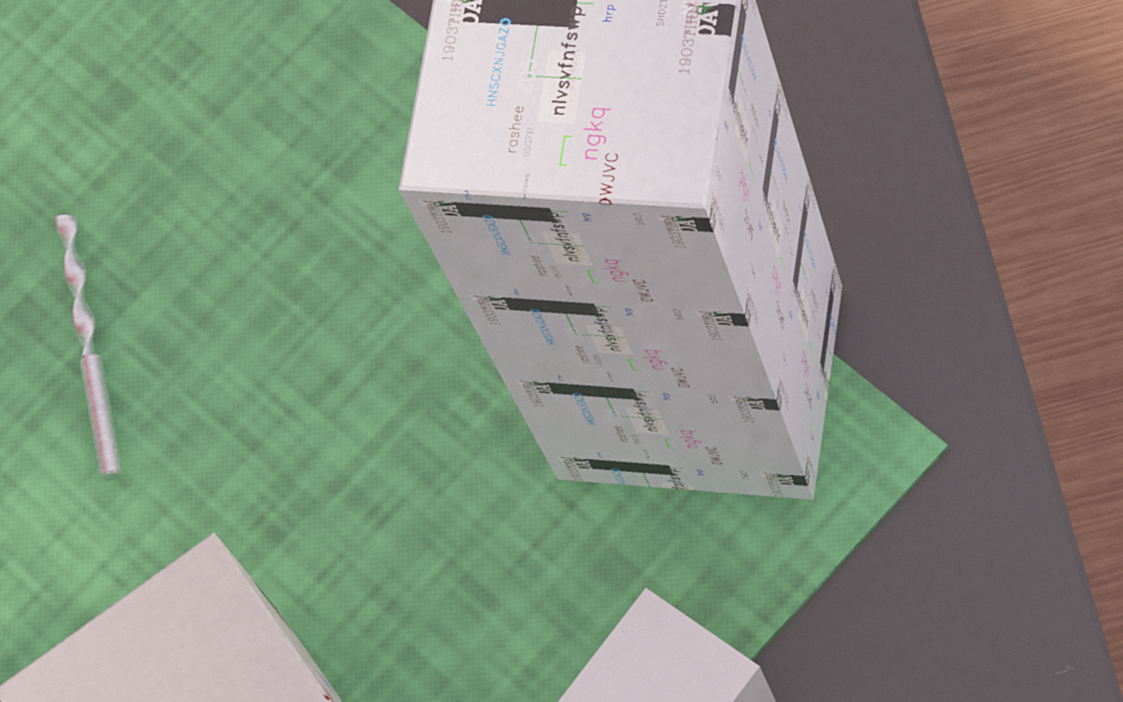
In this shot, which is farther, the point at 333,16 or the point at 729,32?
the point at 333,16

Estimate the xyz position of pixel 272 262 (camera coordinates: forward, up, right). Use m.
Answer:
(1.064, 0.025, -0.083)

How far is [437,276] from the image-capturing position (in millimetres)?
1053

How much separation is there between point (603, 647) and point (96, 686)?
132 millimetres

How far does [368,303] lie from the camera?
105.4 cm

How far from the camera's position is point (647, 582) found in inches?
39.59

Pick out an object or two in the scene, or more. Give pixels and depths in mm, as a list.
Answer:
- box [631,235]: 851 mm

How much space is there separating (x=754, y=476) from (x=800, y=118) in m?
0.117

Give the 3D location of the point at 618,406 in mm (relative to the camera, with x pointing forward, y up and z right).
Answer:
(959, -14, 15)

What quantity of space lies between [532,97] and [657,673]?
180mm

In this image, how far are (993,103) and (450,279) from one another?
1.054m

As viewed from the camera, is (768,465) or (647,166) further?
(768,465)

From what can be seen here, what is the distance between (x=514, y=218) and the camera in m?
0.852

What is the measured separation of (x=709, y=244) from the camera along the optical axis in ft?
2.785

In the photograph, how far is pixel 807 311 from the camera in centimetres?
97.4

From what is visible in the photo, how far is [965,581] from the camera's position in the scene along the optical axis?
0.990 meters

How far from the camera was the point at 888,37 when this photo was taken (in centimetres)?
105.7

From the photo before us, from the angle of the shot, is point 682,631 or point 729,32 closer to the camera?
point 729,32
